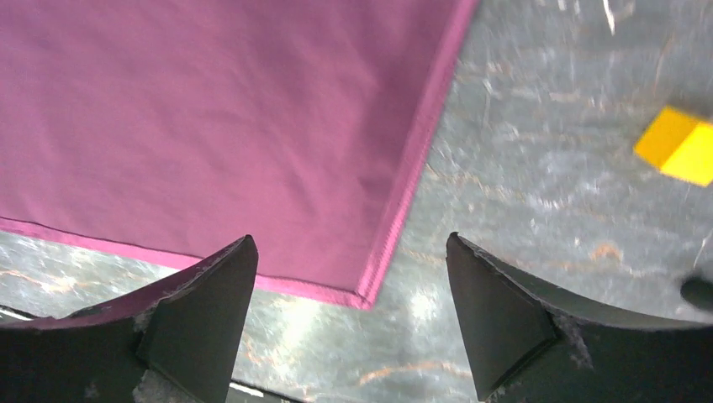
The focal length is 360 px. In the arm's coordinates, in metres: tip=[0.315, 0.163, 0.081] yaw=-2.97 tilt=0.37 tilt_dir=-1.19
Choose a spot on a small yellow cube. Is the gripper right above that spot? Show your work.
Small yellow cube: at (674, 146)
Where the gripper would land: (362, 168)
Offset right in the image ~ 0.150 m
Offset up in the image ~ 0.026 m
Image right, in the arm's axes = (cos(yaw), sin(yaw)) = (cos(-2.97), sin(-2.97)) = (-0.985, -0.171)
Image up, in the arm's axes = (-sin(yaw), cos(yaw)) = (0.171, -0.985)
Move = offset right * image right + offset up * image up = 0.150 * (-0.985, -0.171) + 0.026 * (0.171, -0.985) = (-0.143, -0.051) m
New position = tip + move = (0.315, 0.163) + (-0.143, -0.051) = (0.172, 0.112) m
Distance to move = sqrt((-0.143)**2 + (-0.051)**2) = 0.152 m
Lined up (within 0.02 m)? 0.152 >= 0.02, so no
